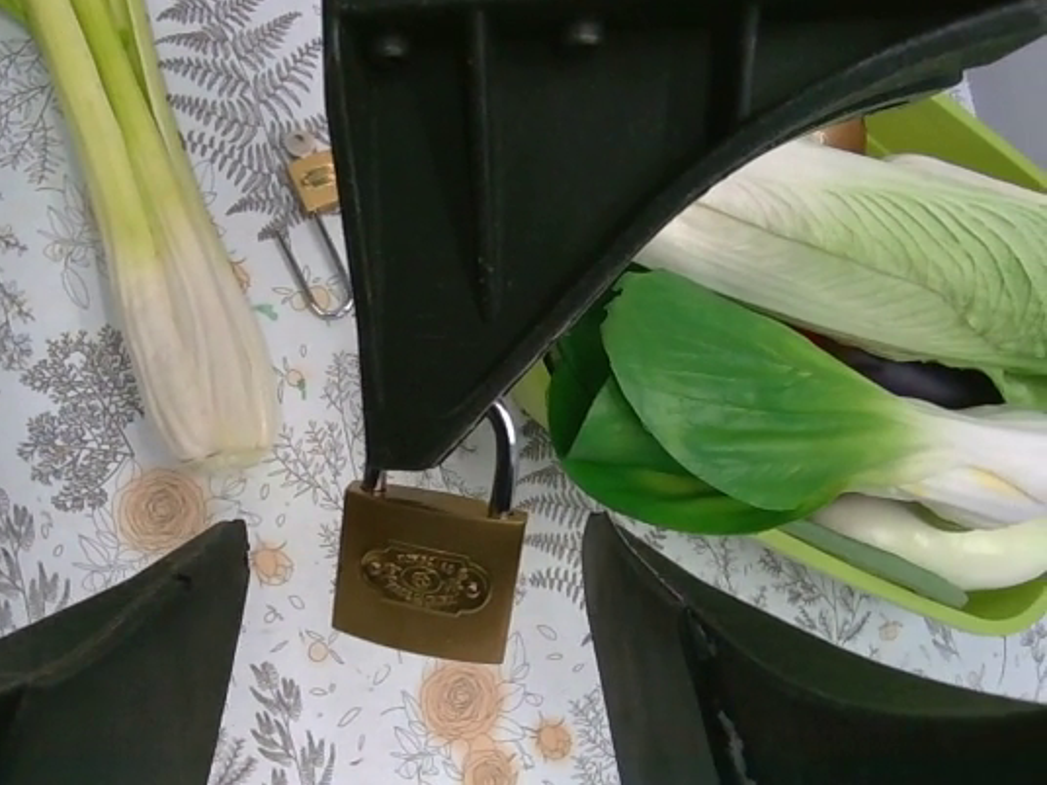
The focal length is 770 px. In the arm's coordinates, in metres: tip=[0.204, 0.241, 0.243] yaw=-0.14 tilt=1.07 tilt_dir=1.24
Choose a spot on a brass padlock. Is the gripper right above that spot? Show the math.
Brass padlock: at (428, 557)
Spot straight below the gripper: (415, 536)
Offset right in the picture ~ 0.003 m
Offset up in the picture ~ -0.004 m
Picture right, in the arm's axes = (cos(yaw), sin(yaw)) = (cos(-0.14), sin(-0.14)) = (0.990, -0.140)
Picture up, in the arm's axes = (-sin(yaw), cos(yaw)) = (0.140, 0.990)
Move = offset right * picture right + offset up * picture up = 0.003 * (0.990, -0.140) + (-0.004) * (0.140, 0.990) = (0.002, -0.004) m
New position = tip + move = (0.204, 0.241) + (0.002, -0.004) = (0.206, 0.237) m
Length of the move = sqrt(0.002**2 + (-0.004)**2) = 0.004 m
Lined up (within 0.02 m)? 0.004 < 0.02, so yes
